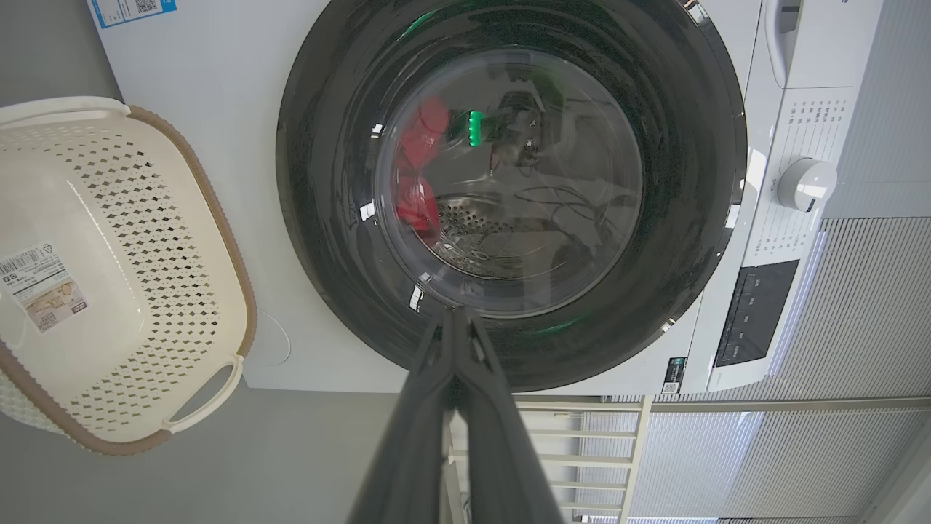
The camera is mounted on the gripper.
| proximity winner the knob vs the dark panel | The knob |
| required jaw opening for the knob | 0.047 meters |
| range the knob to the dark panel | 0.156 meters |
